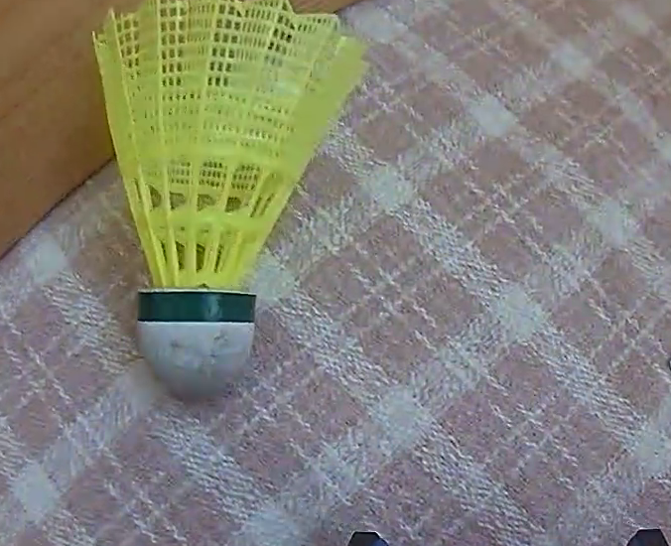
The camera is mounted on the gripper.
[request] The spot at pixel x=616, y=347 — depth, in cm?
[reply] Around 15 centimeters.
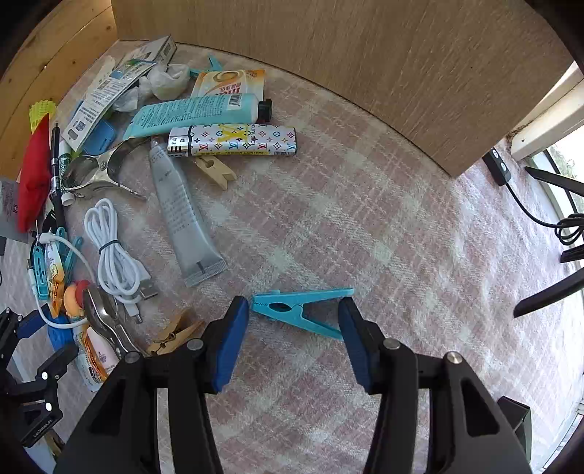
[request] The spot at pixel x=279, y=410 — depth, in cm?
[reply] Around 11 centimeters.
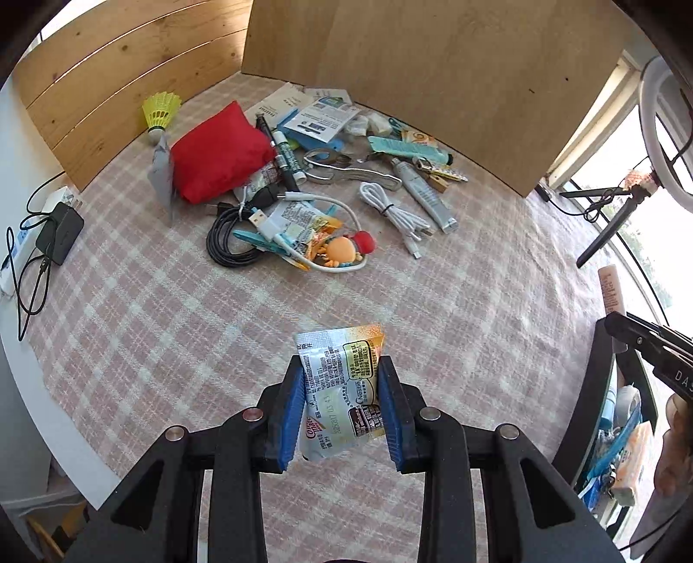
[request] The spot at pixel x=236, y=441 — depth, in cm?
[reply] Around 6 centimeters.
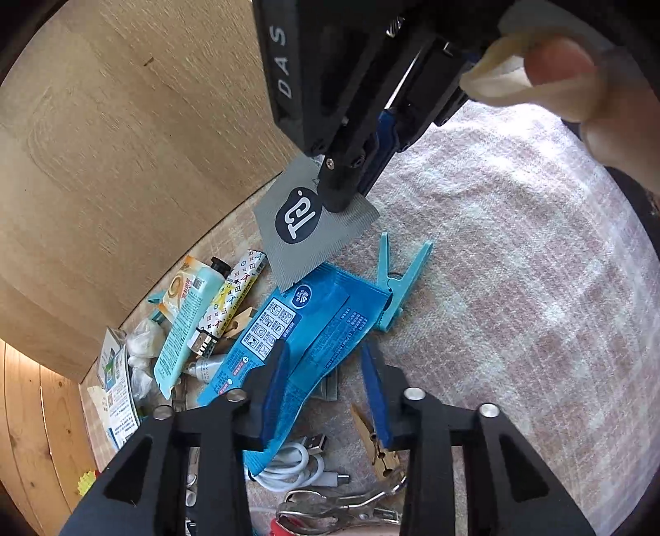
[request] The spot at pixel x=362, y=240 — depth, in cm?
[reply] Around 16 centimeters.
